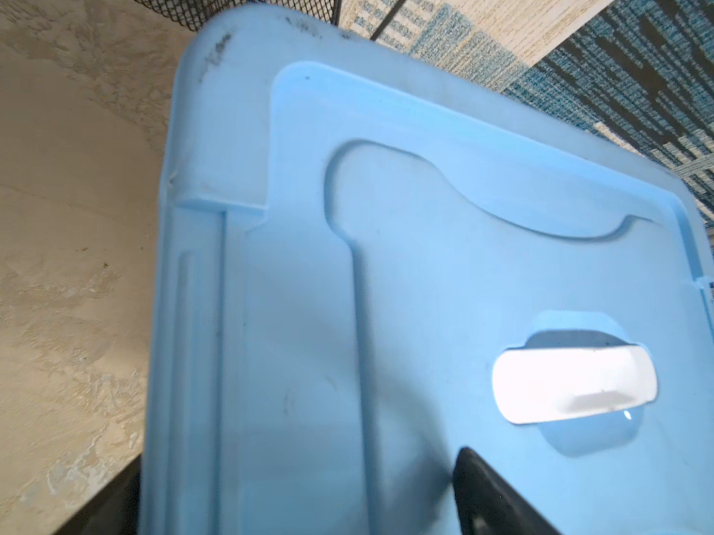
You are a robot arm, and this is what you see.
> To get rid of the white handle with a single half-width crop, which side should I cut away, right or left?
right
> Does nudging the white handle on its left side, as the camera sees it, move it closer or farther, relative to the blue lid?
farther
